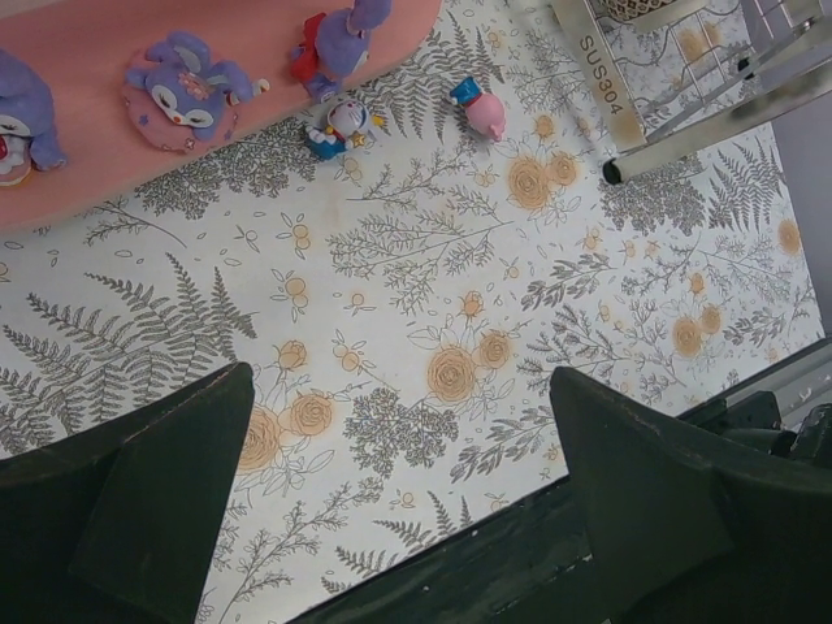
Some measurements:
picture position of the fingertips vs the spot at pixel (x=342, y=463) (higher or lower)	higher
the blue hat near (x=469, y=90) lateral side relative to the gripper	right
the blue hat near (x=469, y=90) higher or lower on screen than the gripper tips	higher
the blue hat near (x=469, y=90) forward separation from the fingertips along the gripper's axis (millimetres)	287
